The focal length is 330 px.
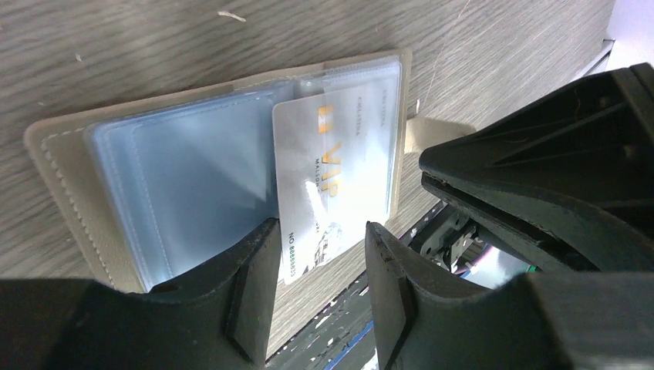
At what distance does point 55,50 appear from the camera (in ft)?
0.282

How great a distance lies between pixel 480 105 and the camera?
25.1cm

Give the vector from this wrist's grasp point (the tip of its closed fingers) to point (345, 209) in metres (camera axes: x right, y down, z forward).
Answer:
(0.013, -0.006, 0.034)

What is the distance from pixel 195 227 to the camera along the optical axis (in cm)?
13.0

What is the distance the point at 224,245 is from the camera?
0.466ft

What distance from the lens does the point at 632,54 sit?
0.420 metres

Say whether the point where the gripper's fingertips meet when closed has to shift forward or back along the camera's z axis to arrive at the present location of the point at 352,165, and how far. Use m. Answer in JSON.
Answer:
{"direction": "forward", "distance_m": 0.023}

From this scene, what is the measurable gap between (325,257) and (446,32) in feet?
0.481

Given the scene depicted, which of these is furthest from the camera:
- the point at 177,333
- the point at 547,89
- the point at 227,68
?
the point at 547,89

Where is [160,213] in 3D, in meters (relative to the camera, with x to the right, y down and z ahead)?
(-0.060, 0.009, 0.120)

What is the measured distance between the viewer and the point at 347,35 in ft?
0.476

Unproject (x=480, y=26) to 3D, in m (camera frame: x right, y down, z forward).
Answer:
(0.098, -0.103, 0.211)

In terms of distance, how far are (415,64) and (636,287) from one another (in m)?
0.170

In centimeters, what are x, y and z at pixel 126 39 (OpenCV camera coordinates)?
(-5.8, -4.2, 9.5)

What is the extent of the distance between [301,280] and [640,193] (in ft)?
0.498

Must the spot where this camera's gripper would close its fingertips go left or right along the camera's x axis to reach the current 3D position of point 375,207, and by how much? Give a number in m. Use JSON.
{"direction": "right", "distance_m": 0.033}

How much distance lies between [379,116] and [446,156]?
0.041 m

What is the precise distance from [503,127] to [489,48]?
0.374 ft

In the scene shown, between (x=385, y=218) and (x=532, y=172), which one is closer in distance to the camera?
(x=532, y=172)

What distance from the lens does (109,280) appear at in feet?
0.389

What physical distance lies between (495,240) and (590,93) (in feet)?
0.643

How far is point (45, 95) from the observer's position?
88mm

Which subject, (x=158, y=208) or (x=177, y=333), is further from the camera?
(x=158, y=208)

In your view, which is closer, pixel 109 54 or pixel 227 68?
pixel 109 54

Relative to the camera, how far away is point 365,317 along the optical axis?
0.859 ft

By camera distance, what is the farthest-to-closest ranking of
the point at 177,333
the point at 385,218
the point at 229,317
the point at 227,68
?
the point at 385,218, the point at 227,68, the point at 229,317, the point at 177,333

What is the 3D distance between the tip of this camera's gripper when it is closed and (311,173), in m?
0.025
